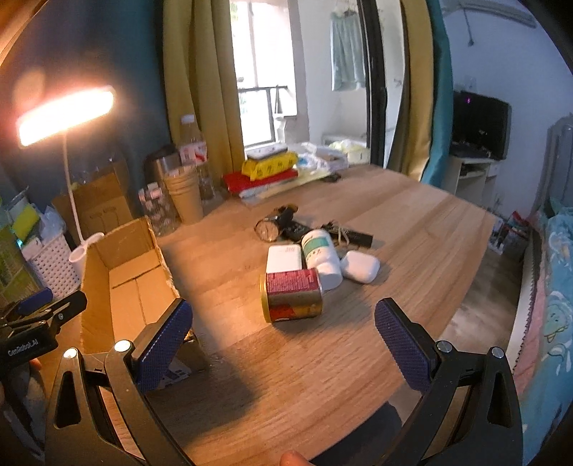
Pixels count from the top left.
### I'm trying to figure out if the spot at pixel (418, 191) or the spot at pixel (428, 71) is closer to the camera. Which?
the spot at pixel (418, 191)

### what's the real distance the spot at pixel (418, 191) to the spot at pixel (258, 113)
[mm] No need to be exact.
2123 mm

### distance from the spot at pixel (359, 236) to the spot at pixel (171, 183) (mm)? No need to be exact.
362 mm

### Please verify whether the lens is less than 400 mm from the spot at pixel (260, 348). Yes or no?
yes

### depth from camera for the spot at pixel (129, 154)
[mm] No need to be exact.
391 mm

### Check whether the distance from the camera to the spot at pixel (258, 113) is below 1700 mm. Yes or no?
no

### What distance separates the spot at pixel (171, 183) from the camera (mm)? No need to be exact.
393 mm

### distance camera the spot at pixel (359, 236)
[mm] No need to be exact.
328 mm

